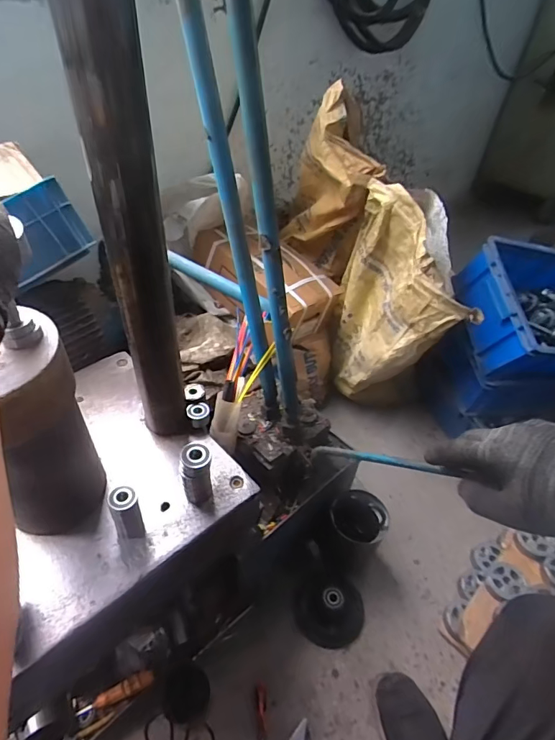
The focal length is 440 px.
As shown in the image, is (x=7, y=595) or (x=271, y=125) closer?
(x=7, y=595)

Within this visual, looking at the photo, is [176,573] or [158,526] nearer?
[158,526]

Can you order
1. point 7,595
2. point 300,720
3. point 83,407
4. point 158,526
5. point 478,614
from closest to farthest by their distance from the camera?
point 7,595, point 158,526, point 83,407, point 300,720, point 478,614

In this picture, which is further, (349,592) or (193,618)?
(349,592)

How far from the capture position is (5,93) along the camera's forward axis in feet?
2.676

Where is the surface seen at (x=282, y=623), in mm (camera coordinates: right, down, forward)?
(10, 525, 887)

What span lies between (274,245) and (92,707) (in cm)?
85.1

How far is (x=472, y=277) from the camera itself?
109.7cm

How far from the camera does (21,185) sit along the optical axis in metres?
0.696

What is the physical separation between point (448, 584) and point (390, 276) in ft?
2.403

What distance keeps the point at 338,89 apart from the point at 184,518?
0.974 metres

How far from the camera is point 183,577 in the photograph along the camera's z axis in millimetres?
860

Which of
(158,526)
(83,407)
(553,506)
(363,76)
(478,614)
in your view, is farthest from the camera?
(363,76)

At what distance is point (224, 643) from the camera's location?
2.764ft

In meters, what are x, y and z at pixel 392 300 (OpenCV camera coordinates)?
(0.261, -0.157, 1.032)

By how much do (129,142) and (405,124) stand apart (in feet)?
5.710

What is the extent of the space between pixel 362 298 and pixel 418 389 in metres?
0.347

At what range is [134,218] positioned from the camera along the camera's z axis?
0.443 metres

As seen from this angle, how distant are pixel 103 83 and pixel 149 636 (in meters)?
0.840

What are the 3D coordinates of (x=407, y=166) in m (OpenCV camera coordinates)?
(0.560, -0.874, 1.980)

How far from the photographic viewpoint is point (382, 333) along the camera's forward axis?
108.2 cm

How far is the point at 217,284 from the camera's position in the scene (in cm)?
79.3

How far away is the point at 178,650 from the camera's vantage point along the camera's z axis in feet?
2.692
